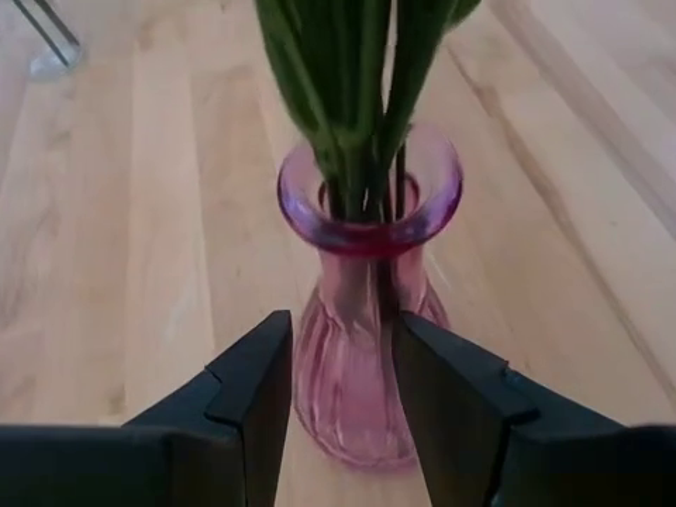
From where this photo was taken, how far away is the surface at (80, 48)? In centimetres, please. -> roughly 39.7cm
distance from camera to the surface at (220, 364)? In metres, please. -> roughly 0.076m
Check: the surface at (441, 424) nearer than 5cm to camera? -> no
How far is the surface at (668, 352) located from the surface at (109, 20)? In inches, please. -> roughly 19.5in
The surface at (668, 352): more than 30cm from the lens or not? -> no
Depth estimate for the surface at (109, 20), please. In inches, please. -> roughly 16.5in
